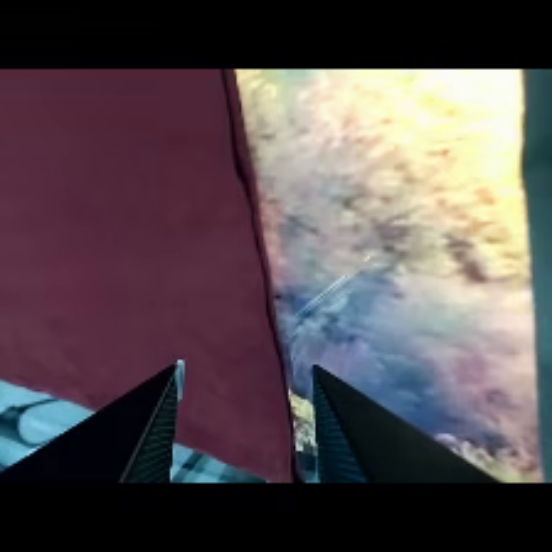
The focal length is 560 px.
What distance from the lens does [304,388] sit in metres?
0.258

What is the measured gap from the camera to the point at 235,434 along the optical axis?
293mm

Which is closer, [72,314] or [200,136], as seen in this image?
[200,136]

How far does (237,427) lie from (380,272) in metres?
0.118

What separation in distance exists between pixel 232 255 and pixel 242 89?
0.068 meters

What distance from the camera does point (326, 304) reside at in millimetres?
236

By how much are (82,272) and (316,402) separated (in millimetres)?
196

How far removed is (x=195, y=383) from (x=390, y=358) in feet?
0.366

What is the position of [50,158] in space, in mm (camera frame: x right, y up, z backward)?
(-106, 83, -316)

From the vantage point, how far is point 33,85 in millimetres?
300

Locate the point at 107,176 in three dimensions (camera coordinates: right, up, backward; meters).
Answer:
(-0.068, 0.067, -0.290)

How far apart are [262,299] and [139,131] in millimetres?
98

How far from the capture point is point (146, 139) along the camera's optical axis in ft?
0.864

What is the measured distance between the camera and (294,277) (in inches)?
9.47

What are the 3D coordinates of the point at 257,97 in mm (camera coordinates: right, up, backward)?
(7, 83, -222)

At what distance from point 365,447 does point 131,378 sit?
0.725 feet

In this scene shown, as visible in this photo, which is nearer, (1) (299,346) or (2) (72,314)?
(1) (299,346)

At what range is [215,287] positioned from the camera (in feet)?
0.863

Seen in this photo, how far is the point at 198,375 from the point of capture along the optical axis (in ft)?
0.967

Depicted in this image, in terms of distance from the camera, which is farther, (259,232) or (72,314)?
(72,314)

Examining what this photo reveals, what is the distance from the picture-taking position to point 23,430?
51.2 cm
